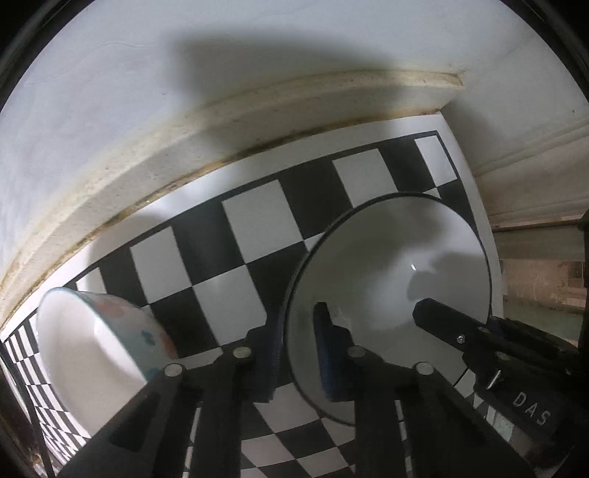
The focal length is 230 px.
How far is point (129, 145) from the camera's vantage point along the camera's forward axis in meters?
0.100

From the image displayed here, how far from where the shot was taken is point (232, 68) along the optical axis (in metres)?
0.086

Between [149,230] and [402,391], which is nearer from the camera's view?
[402,391]

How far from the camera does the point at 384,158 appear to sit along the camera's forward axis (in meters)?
0.163

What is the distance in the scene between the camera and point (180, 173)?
14.5 centimetres

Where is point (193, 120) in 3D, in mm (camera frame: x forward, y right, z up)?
(111, -63, 79)

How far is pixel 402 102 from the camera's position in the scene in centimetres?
15.4

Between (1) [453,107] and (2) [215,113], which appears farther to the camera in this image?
(1) [453,107]

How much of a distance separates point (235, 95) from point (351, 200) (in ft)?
0.357

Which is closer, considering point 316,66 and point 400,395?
point 400,395

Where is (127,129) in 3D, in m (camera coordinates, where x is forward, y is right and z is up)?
(0.088, -0.097, 0.069)

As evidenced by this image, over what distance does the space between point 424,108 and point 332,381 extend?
240mm

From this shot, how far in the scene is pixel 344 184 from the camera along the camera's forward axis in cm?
15.9

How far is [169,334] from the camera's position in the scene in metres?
0.144

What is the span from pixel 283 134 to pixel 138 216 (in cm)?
12.9

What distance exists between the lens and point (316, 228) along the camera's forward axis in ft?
0.514

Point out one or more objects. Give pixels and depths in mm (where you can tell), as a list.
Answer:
- checkerboard board [254, 220]: 152 mm
- stained ledge [184, 154]: 130 mm
- wall [110, 73]

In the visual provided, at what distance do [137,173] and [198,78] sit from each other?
78mm
